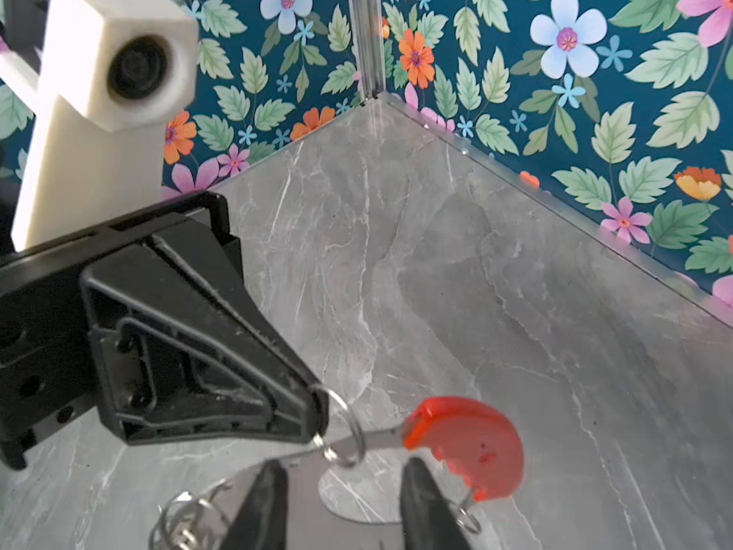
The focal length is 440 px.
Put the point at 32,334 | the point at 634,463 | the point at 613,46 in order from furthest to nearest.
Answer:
the point at 613,46 > the point at 634,463 > the point at 32,334

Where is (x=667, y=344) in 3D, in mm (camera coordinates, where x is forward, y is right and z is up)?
(459, 292, -60)

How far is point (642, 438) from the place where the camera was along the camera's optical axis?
0.414 meters

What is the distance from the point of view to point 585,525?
1.256ft

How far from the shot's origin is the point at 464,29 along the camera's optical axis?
0.580 meters

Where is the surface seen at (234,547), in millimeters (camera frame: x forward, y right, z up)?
(69, -20, -38)

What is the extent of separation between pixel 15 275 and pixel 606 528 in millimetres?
428

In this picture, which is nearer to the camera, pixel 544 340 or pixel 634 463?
pixel 634 463

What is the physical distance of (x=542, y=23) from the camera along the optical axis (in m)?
0.488

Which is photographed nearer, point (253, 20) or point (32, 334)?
point (32, 334)

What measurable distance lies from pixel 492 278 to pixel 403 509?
0.449 metres

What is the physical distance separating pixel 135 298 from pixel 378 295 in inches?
15.95

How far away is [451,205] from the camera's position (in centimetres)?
59.5

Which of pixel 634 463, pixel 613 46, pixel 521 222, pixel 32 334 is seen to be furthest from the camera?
pixel 521 222

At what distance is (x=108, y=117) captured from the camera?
0.115 metres

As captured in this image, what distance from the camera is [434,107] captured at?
0.708 metres

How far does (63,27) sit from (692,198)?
0.546m

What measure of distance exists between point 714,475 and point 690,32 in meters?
0.352

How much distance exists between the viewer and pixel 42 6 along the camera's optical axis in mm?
103

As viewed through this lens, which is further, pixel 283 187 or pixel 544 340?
pixel 283 187

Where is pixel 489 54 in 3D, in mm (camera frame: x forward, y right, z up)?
(567, 161, 274)

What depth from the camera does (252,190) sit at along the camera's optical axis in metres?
0.653

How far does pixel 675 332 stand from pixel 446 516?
48.3cm
